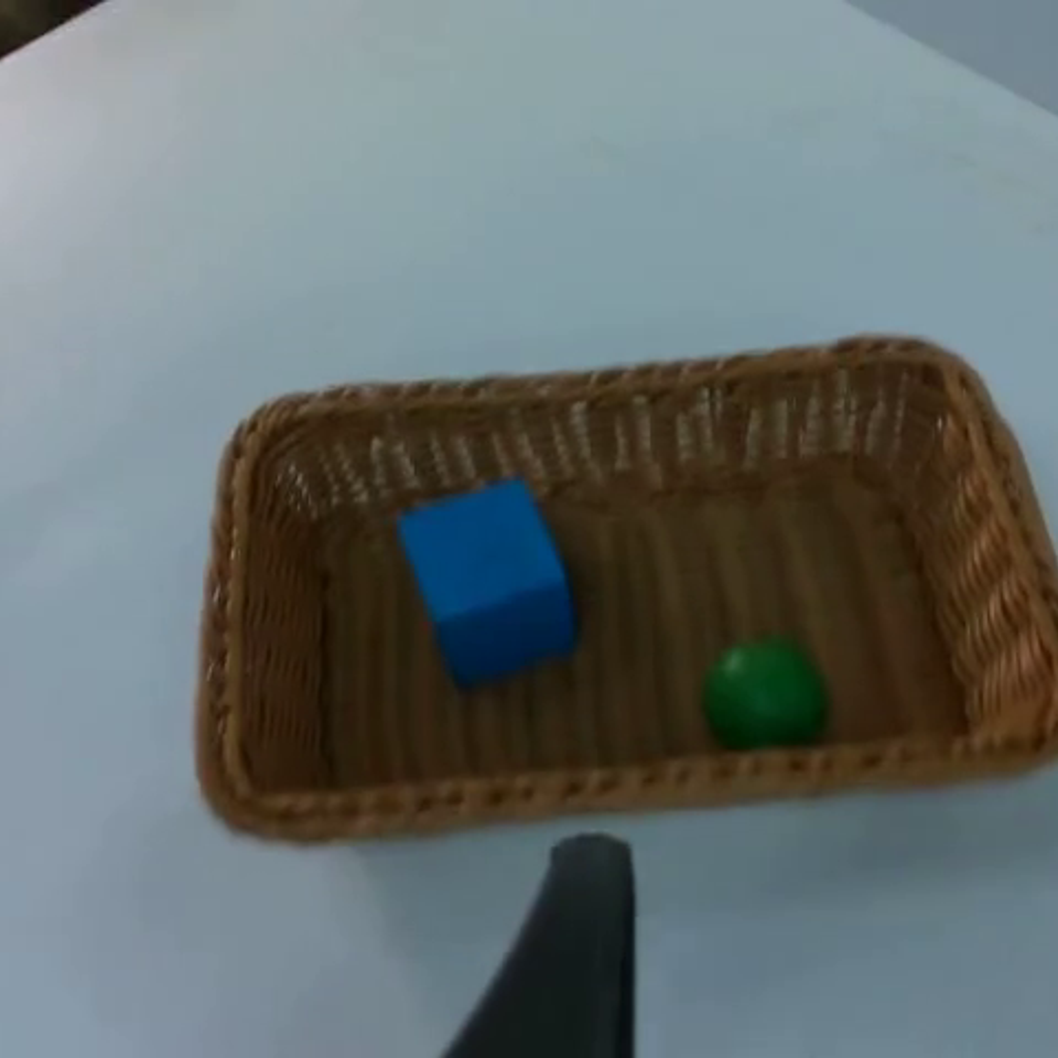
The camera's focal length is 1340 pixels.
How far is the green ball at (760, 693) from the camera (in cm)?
46.8
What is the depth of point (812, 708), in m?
0.464
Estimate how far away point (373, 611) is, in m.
0.535
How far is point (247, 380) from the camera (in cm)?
62.1
